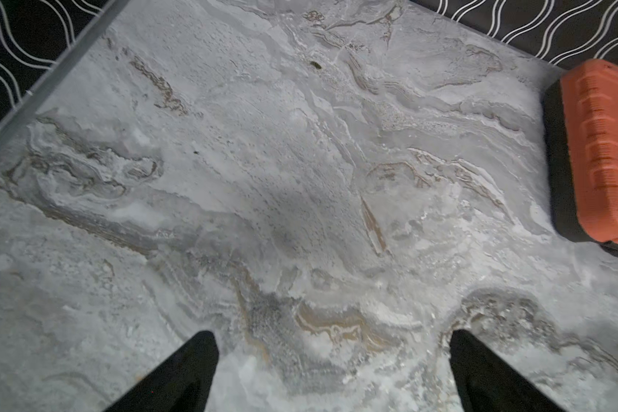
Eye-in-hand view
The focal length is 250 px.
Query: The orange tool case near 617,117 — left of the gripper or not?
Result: No.
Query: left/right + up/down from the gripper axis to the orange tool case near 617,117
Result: Right: 10.9 inches / up: 2.1 inches.
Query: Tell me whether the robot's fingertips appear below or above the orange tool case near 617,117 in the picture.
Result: Below.
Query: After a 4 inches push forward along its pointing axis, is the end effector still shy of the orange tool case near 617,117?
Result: Yes.
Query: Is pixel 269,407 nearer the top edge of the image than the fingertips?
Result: No.
